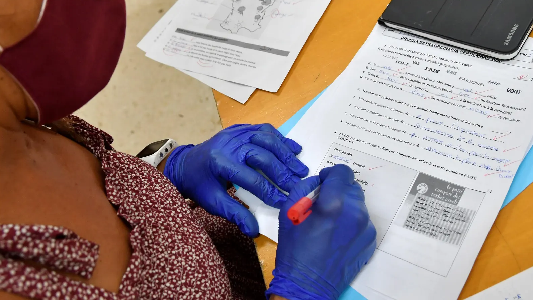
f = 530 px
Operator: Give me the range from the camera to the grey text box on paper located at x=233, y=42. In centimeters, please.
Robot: 64.5 cm
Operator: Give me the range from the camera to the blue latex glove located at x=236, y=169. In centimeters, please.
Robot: 54.6 cm
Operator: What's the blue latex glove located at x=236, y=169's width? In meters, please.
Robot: 0.113 m
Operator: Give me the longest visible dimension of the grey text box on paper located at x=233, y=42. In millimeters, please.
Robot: 140 mm
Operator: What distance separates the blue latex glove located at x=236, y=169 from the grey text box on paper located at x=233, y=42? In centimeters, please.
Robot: 17.6 cm
